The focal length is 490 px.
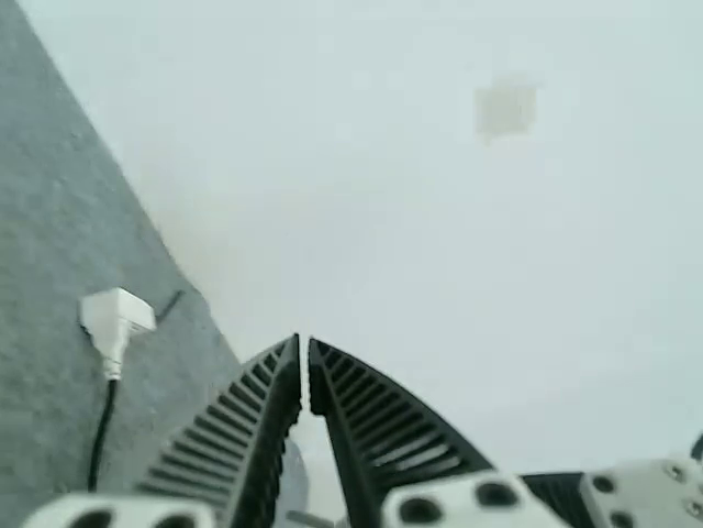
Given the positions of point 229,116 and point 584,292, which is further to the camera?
point 584,292

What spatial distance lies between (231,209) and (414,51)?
0.22 meters

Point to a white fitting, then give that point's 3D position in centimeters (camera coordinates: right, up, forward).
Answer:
(114,318), at (-14.9, -3.3, 31.6)

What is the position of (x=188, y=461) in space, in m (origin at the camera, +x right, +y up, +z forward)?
(-0.027, -0.033, 0.083)

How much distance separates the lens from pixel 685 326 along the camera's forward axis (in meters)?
0.61

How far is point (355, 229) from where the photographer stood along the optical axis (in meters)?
0.50

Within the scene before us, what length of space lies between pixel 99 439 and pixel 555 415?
570 mm

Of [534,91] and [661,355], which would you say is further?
[661,355]

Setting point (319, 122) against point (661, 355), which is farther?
point (661, 355)

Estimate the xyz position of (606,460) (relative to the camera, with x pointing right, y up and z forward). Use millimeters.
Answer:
(364, -274, 704)

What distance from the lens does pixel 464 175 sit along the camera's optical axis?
18.59 inches

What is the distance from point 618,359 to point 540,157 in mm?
315

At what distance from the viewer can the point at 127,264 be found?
407 millimetres

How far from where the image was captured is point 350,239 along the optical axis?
503mm

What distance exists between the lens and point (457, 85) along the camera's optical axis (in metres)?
0.42

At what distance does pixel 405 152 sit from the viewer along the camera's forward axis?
0.46 metres

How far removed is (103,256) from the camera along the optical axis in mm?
373

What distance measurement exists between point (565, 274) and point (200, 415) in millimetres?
527
